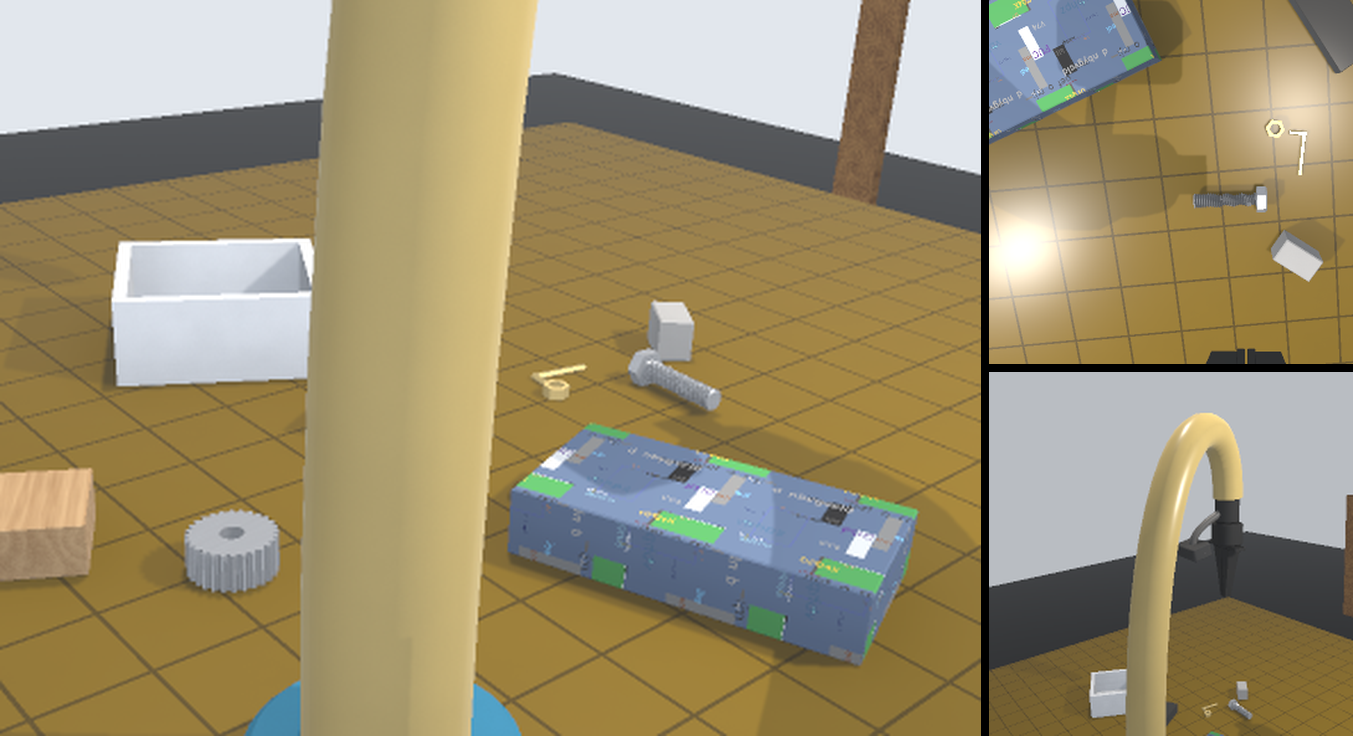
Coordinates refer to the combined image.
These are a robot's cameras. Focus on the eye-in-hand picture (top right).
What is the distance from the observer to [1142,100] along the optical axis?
345 millimetres

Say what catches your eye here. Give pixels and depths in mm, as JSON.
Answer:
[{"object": "block", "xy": [1296, 255], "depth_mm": 326}, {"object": "box", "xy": [1032, 49], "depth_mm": 317}, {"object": "hex key", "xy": [1301, 148], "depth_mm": 330}, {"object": "nut", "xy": [1275, 134], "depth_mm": 327}, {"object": "bolt", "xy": [1234, 199], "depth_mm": 336}]

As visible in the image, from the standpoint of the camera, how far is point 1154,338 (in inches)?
15.25

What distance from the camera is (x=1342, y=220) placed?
340mm

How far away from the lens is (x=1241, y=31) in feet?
1.057

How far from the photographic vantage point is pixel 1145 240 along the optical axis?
14.53 inches

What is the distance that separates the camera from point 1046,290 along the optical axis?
0.392m

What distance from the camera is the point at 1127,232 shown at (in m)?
0.370

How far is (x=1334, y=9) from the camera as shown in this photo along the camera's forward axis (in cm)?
29.1
